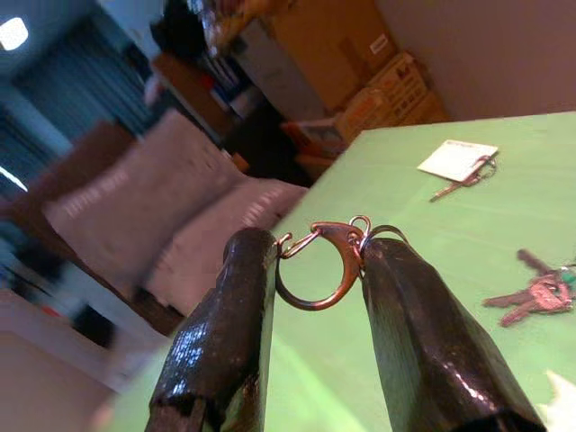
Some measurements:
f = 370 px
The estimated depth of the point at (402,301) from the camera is 0.07 metres.
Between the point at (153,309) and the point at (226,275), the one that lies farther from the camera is the point at (153,309).
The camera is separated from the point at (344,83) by 1.04 metres.
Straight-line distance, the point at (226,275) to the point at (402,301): 0.04 metres.
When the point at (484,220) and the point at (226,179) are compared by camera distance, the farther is the point at (226,179).
